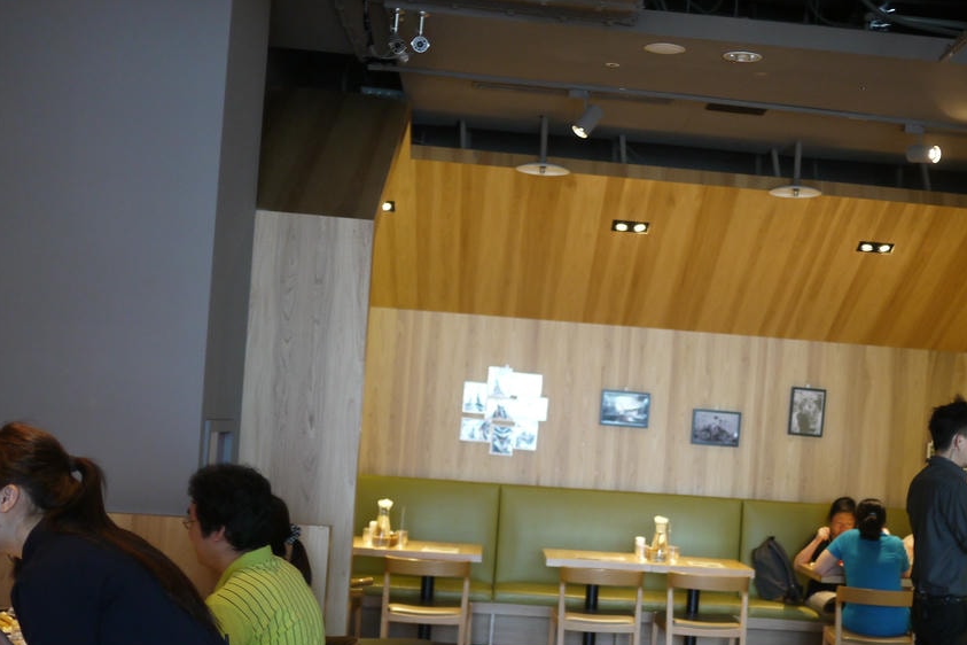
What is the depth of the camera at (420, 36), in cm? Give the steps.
Edges: (421, 11), (421, 54)
Real span ≈ 18.4 cm
Span in pixels = 54 − 11 = 43 px
Focal length ≈ 1590 px
Distance = focal length × real span / span in pixels = 1590 × 18.4 / 43 = 680.4 cm
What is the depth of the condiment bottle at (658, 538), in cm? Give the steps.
Edges: (661, 515), (657, 561)
Real span ≈ 28.1 cm
Span in pixels = √((661 − 657)² + (561 − 515)²) = 46 px
Distance = focal length × real span / span in pixels = 1590 × 28.1 / 46 = 971.3 cm
